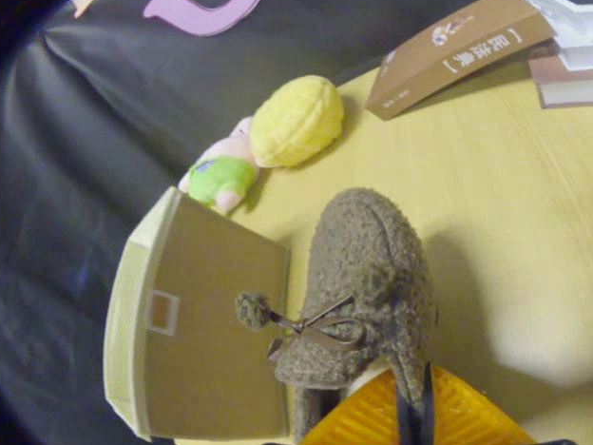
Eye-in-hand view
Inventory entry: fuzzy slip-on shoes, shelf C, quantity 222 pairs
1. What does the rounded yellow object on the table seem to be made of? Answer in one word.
Fabric
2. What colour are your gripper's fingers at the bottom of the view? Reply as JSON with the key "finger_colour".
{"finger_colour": "orange"}
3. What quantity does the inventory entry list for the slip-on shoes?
222 pairs
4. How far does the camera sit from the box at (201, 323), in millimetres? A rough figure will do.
279 mm.
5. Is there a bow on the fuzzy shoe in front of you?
Yes, the shoe has a bow on it.
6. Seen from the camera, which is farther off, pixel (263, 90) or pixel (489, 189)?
Pixel (263, 90).
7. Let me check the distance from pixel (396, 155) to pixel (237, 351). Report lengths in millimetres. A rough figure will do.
309 mm.
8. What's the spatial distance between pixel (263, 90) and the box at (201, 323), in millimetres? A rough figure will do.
682 mm.
